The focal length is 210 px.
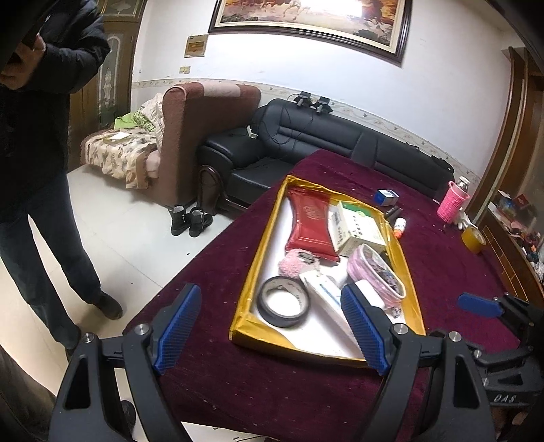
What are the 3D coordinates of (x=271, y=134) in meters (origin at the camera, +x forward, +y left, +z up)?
(1.592, 0.005, 0.778)

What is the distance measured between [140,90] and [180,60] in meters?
0.86

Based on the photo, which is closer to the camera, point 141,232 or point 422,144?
point 141,232

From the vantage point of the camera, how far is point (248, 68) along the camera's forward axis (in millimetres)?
1590

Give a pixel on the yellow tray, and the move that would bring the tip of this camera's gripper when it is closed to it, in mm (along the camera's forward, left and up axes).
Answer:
(253, 272), offset (85, 18, -11)

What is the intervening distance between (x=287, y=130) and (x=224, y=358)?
168.3 centimetres

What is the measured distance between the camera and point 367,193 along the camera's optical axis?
0.57 m

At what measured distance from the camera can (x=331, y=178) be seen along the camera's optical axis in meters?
0.58

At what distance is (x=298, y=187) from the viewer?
15.98 inches

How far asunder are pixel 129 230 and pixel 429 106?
2.64 meters

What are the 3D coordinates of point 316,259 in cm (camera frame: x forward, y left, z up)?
(27.4, -6.0, -4.0)

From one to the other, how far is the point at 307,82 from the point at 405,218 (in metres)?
1.63

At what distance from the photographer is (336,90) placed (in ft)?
4.85

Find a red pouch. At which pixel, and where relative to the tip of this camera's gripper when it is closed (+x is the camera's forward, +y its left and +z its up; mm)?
(310,224), offset (189, -60, 41)

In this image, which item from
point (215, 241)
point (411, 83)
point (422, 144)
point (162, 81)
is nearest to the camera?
point (215, 241)

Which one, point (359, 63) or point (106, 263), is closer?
point (106, 263)

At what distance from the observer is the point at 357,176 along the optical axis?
66.5 centimetres

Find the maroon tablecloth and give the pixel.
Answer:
(452, 262)

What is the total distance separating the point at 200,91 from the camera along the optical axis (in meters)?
1.01

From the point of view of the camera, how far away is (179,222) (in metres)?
1.31
